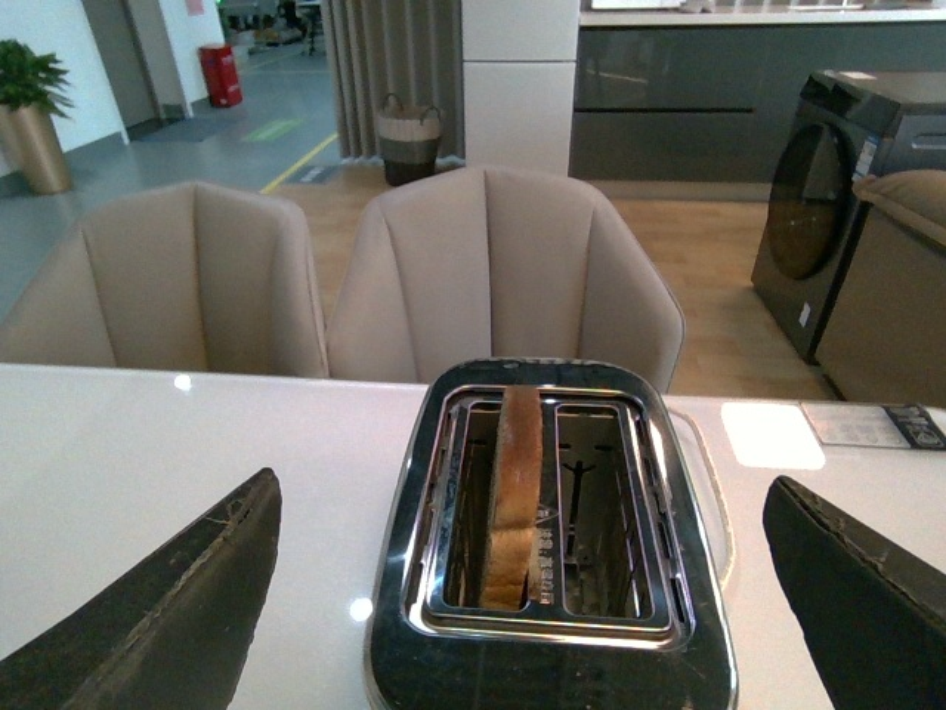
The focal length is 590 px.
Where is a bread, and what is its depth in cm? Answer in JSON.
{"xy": [518, 465], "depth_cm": 27.7}
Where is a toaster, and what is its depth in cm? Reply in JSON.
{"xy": [615, 624], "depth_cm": 23.9}
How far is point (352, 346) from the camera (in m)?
0.776
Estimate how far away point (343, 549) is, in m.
0.514
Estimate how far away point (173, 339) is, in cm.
87.9
